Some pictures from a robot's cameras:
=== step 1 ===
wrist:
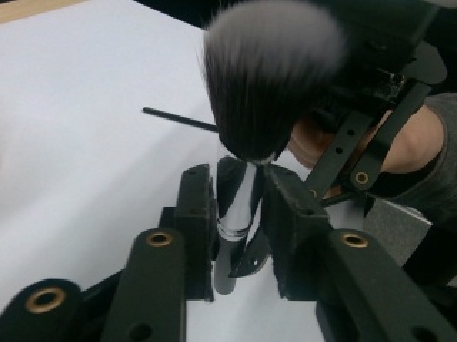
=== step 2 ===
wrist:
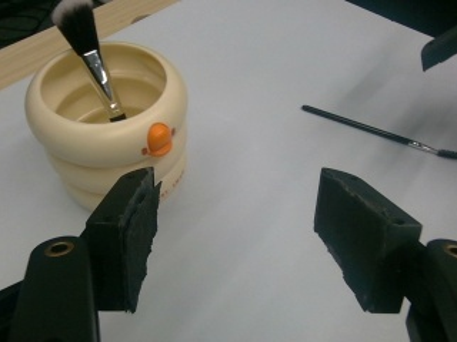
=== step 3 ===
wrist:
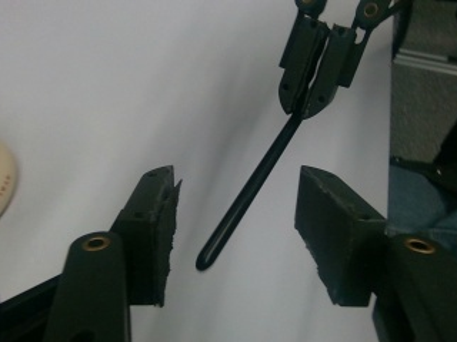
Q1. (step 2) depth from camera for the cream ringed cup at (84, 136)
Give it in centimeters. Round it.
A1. ~17 centimeters

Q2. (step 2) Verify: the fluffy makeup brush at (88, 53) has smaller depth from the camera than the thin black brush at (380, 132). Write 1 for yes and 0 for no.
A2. 1

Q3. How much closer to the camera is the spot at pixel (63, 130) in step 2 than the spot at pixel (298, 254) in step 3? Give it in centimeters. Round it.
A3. 6 centimeters

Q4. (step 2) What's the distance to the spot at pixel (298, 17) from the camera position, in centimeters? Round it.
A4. ~45 centimeters

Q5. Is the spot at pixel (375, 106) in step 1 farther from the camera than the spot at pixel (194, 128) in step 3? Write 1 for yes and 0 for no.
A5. 0

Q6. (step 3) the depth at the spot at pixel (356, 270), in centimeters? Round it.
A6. ~8 centimeters

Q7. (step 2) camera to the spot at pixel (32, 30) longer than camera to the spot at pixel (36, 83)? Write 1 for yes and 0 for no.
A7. 1

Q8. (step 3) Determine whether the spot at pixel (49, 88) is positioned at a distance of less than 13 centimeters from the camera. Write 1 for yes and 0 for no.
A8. 0

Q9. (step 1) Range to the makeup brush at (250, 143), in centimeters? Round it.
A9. ~8 centimeters

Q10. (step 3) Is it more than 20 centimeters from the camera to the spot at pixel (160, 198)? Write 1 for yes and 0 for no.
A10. 0

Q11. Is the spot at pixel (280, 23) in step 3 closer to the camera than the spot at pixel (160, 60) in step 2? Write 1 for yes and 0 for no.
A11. 0

